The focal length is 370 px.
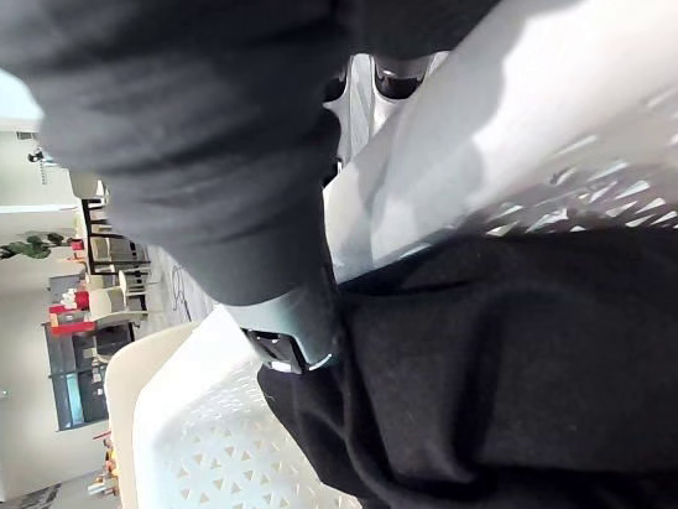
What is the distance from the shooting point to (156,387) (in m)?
0.186

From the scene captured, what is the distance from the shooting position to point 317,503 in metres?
0.268

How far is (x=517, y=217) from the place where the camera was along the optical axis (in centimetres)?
8.6

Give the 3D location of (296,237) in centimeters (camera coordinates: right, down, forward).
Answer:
(-0.7, -0.3, 6.4)

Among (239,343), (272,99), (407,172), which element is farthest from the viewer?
(239,343)

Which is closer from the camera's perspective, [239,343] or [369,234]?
[369,234]

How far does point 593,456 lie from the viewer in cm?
7.8

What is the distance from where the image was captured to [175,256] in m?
0.063

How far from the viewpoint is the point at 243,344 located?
13.2 cm

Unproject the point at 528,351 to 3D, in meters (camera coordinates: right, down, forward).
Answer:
(0.040, 0.021, 0.081)

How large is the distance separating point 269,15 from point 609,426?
0.097 meters

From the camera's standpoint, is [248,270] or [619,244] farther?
[619,244]

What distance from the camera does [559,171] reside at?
7.2 centimetres

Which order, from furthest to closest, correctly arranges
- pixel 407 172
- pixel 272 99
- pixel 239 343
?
pixel 239 343
pixel 407 172
pixel 272 99

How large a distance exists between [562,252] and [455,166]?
0.036 meters

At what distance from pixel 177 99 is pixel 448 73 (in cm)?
4.8

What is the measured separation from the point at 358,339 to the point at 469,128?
0.175ft

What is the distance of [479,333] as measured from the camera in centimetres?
8.0

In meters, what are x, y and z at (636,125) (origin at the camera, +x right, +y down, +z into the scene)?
(0.049, -0.021, 0.063)

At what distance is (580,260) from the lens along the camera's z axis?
86 millimetres

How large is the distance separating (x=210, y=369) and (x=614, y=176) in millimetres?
148

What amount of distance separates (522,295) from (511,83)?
4.4cm

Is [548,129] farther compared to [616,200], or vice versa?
[616,200]
